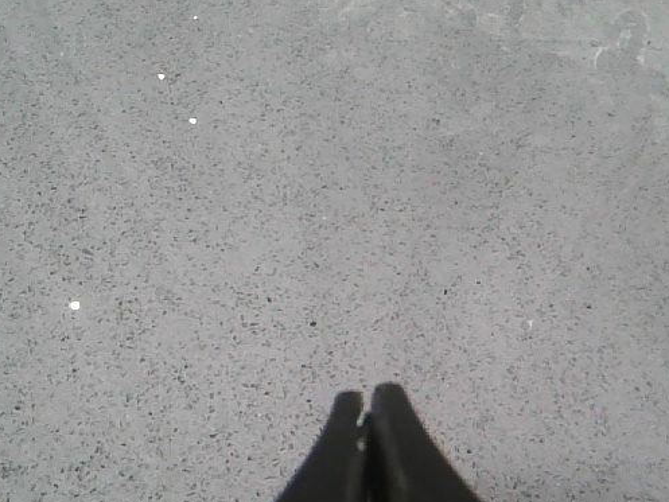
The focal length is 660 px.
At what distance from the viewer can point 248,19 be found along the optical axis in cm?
49.8

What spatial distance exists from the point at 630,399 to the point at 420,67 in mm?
268

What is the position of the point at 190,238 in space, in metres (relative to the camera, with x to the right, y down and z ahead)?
(-0.079, -0.007, 0.370)

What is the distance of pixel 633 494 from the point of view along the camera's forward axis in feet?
0.96

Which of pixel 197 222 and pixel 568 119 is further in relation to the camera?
pixel 568 119

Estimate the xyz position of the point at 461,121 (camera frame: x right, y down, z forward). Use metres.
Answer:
(0.085, -0.086, 0.441)

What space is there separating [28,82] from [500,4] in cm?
35.1

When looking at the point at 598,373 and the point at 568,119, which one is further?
the point at 568,119

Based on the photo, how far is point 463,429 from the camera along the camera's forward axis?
1.013 ft

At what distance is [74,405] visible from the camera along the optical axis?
0.31m

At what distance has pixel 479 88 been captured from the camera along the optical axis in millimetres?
463

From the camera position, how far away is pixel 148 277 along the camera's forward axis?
352 mm

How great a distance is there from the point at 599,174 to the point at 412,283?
6.07 inches

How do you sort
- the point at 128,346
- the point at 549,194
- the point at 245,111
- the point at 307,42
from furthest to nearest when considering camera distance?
the point at 307,42 > the point at 245,111 > the point at 549,194 > the point at 128,346

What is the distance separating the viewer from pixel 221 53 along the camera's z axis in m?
0.47

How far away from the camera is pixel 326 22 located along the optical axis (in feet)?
1.64

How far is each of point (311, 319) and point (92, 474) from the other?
4.76 inches

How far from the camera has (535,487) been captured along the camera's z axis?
29.4 cm

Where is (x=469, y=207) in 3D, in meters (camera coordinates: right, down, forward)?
(0.081, -0.026, 0.394)

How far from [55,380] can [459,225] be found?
22.6 centimetres

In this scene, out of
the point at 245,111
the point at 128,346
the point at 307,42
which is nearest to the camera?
the point at 128,346

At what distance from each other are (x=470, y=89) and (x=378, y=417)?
1.304ft

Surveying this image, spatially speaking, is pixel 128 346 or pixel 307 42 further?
pixel 307 42
